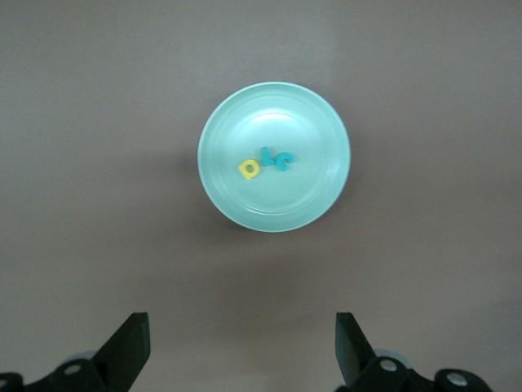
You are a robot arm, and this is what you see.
Input: In the gripper's camera frame: up or down to point at the green plate near (319, 113)?
Output: up
Input: From the wrist camera, does the green plate near (319, 113) show up left or right of the gripper?
Output: right
Input: Would moving the gripper 10 cm in its pointing direction leave it still before the green plate near (319, 113)?
Output: Yes.
